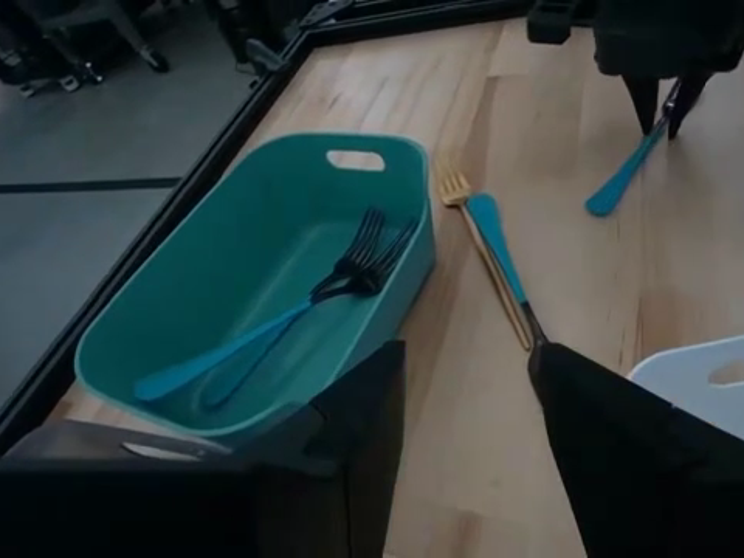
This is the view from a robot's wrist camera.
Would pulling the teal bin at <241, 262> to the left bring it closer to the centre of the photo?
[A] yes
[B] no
[B] no
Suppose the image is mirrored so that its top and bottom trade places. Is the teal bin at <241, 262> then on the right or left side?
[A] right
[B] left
[B] left
